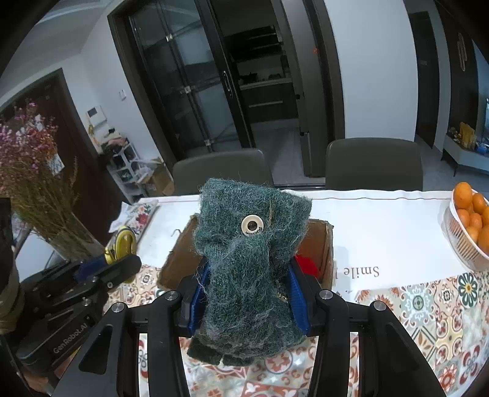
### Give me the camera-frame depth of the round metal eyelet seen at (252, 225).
approximately 0.092 m

